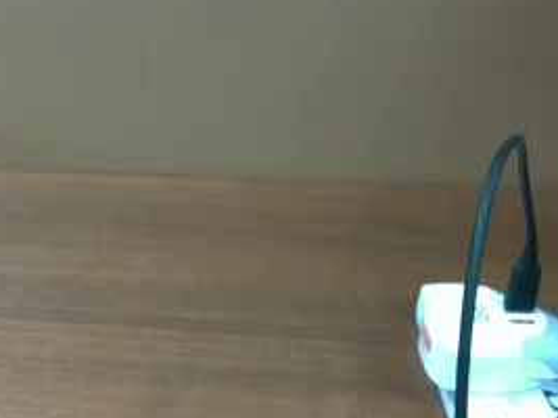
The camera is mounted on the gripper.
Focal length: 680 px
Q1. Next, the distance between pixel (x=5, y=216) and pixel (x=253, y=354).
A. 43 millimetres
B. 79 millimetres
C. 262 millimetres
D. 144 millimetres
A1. C. 262 millimetres

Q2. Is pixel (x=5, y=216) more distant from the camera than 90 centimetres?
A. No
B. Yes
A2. A. No

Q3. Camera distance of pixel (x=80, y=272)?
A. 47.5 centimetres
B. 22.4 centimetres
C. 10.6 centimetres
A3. A. 47.5 centimetres

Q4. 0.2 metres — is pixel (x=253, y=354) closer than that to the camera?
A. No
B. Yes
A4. A. No

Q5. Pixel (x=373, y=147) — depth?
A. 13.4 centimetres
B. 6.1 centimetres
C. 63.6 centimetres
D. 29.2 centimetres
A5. C. 63.6 centimetres

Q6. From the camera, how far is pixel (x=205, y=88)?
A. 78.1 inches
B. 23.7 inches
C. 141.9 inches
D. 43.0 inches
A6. B. 23.7 inches

